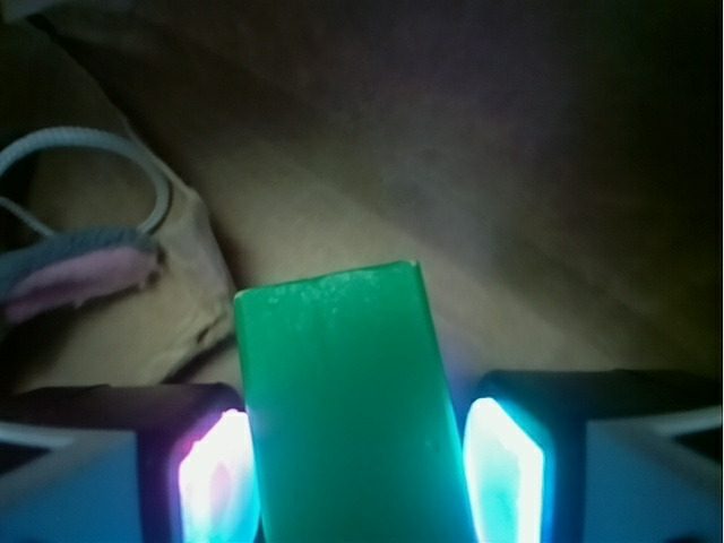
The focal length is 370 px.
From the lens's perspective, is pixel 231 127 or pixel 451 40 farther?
pixel 231 127

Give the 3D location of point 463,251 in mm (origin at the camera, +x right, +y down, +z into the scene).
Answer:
(22, -5, 69)

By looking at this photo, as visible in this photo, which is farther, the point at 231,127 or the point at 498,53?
the point at 231,127

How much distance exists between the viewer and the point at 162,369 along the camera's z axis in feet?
0.229

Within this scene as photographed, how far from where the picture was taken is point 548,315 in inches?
2.61

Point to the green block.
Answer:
(341,406)

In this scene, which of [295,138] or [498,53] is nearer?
[498,53]

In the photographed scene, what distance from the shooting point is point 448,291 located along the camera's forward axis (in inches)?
2.68

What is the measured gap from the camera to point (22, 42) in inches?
3.29

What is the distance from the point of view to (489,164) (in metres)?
0.062

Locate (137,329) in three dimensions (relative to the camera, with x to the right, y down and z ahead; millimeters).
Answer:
(-40, 10, 71)

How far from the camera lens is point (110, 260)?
62mm

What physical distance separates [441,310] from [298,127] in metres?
0.045

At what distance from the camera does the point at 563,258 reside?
0.064 m

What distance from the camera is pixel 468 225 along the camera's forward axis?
68 mm

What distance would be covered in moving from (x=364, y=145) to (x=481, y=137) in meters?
0.021

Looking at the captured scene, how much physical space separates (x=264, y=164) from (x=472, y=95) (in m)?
0.040

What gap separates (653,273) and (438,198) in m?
0.038
